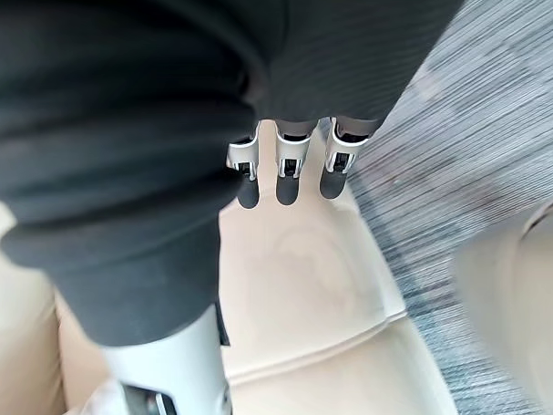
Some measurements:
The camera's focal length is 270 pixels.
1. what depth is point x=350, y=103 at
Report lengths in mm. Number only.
81
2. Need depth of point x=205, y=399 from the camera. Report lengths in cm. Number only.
7.3
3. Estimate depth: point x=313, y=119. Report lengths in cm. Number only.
9.0
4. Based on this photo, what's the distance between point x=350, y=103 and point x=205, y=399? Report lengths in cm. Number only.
9.2
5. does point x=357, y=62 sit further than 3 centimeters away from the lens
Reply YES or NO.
YES
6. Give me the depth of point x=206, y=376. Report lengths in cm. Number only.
7.3
